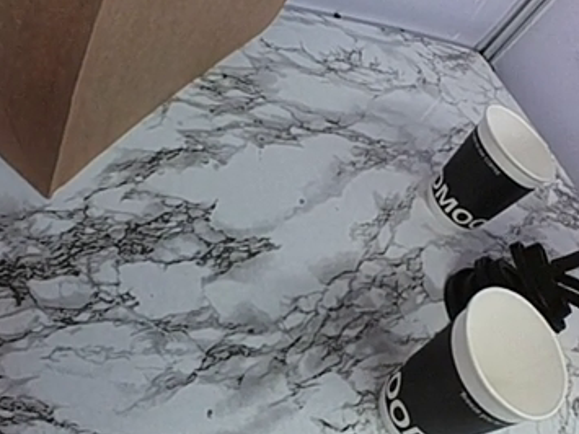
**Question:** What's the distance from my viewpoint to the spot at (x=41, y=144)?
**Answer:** approximately 31.2 cm

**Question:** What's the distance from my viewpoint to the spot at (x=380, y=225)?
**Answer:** approximately 48.1 cm

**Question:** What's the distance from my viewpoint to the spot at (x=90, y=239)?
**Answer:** approximately 34.3 cm

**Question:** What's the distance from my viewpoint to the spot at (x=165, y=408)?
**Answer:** approximately 30.1 cm

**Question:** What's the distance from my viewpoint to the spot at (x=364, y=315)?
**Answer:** approximately 41.3 cm

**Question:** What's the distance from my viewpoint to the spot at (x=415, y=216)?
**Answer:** approximately 51.3 cm

